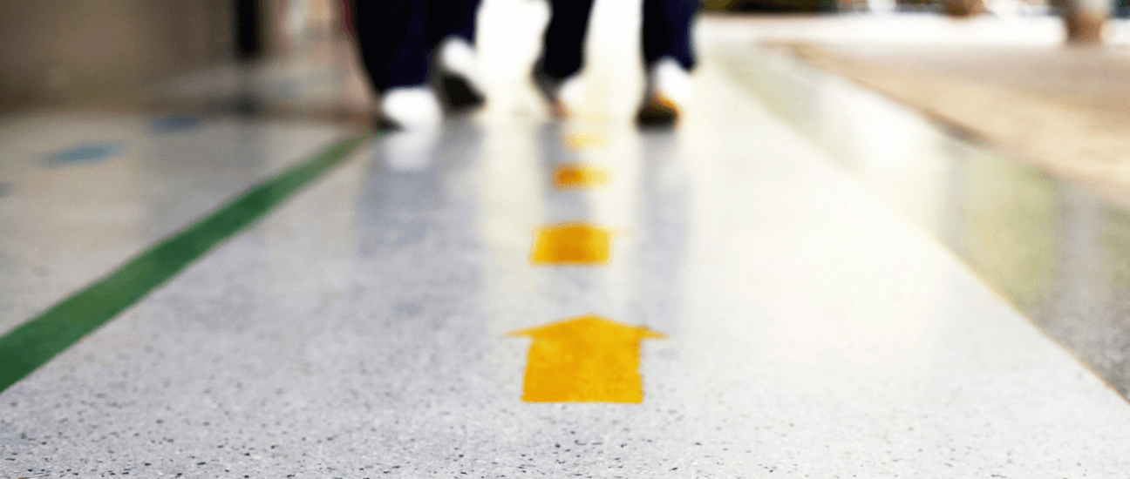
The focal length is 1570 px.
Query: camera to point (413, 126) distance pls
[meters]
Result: The estimated depth of point (413, 126) from the camera is 3.40 m.
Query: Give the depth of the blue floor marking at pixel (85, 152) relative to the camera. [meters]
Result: Looking through the camera, the blue floor marking at pixel (85, 152) is about 3.04 m away.
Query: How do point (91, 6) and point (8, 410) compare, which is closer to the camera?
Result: Comparing point (91, 6) and point (8, 410), the smaller distance from the camera belongs to point (8, 410).
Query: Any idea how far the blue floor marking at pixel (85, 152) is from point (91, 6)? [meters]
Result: Point (91, 6) lies at a distance from the blue floor marking at pixel (85, 152) of about 1.37 m.
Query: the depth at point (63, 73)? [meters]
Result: The depth of point (63, 73) is 4.13 m.
